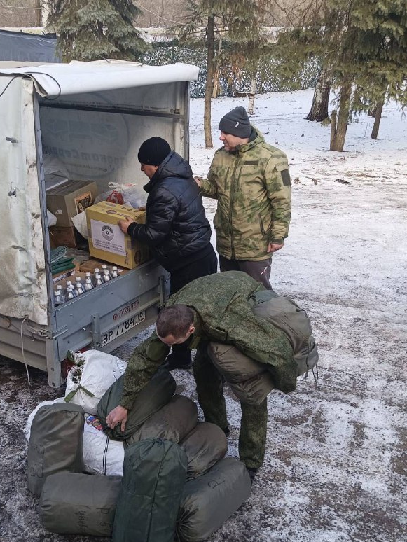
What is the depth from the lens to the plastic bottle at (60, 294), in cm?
395.1
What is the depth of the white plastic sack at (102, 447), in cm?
332.4
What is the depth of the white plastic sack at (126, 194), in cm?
503.9
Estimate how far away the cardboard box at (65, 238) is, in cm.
508.6
